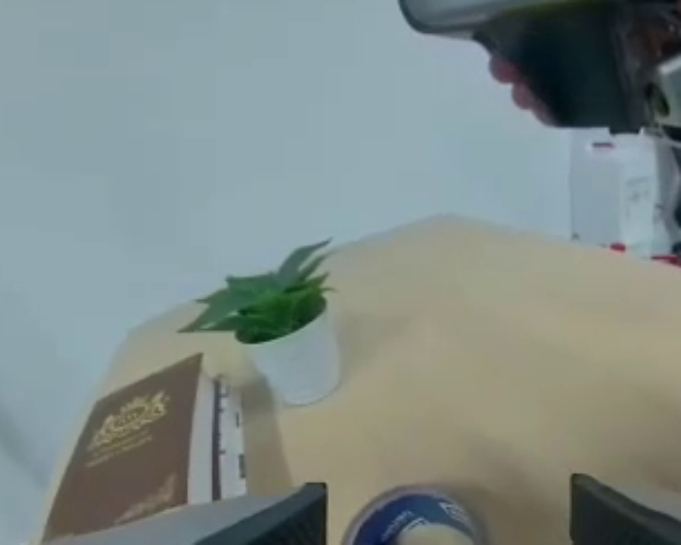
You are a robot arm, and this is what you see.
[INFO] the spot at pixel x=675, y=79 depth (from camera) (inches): 3.2
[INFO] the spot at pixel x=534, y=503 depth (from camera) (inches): 7.1
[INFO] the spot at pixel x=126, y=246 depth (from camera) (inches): 39.2
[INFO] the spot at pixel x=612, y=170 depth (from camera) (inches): 43.8
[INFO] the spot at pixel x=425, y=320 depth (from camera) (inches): 19.0
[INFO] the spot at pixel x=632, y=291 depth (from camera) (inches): 14.5
